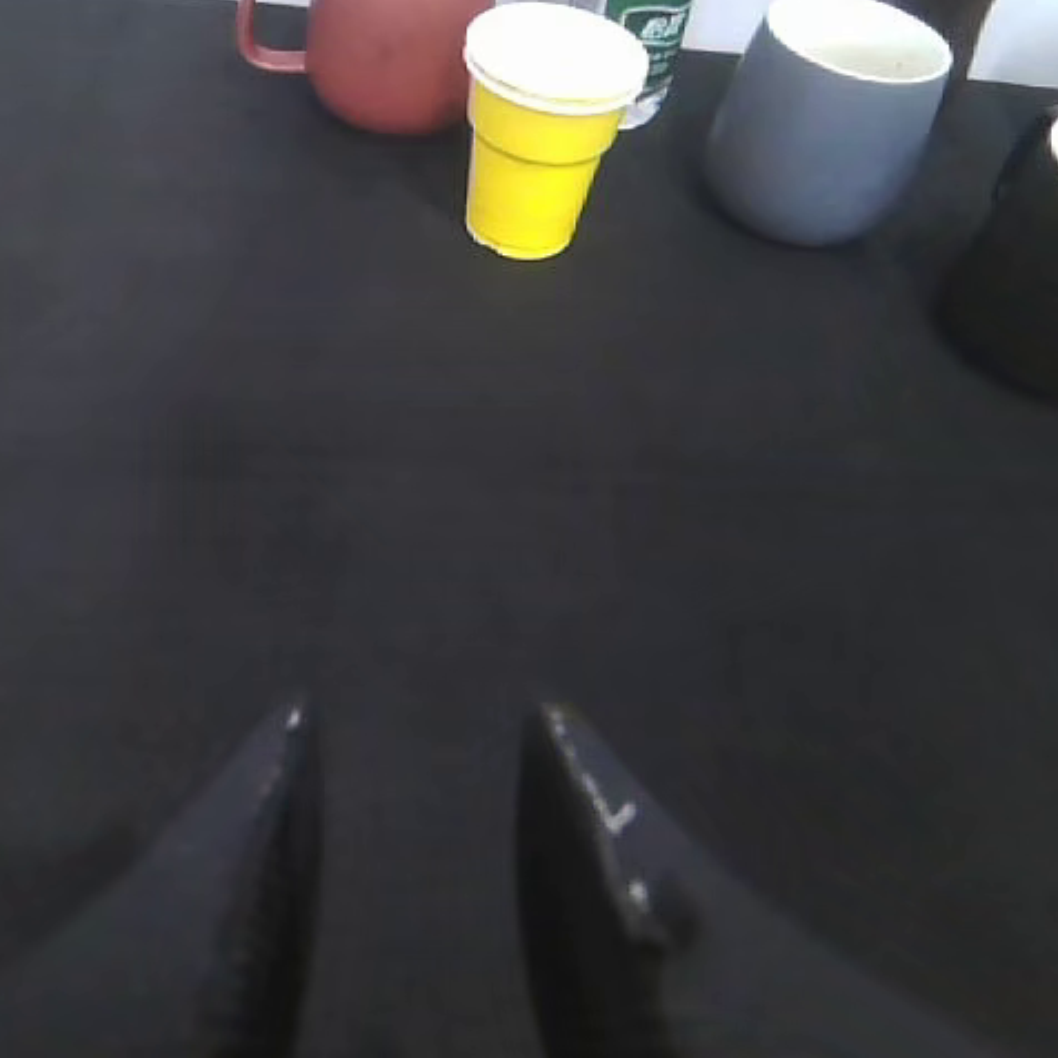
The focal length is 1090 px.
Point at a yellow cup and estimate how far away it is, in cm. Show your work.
Pixel: (556, 70)
Endpoints: (474, 131), (616, 131)
Apparent span = 616 - 474 = 142 px
Real span: about 5.5 cm
Distance = focal length * real span / apparent span = 1090 * 5.5 / 142 = 42.2 cm
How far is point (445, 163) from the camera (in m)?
0.511
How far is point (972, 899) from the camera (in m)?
0.297
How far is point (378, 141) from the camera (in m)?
0.519
